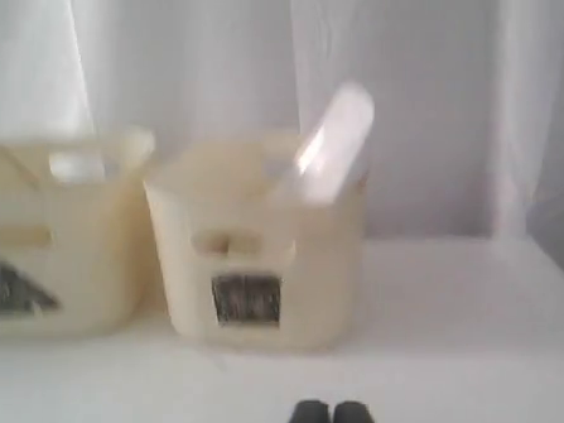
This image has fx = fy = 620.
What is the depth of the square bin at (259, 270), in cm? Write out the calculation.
Actual span ≈ 16.2 cm
Opposite edges: (157, 241), (361, 241)
Span in pixels = 361 - 157 = 204 px
Distance = focal length * actual span / span in pixels = 620 * 16.2 / 204 = 49.2 cm
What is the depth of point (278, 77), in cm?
72.9
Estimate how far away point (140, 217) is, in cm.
57.3
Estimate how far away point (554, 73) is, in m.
0.711
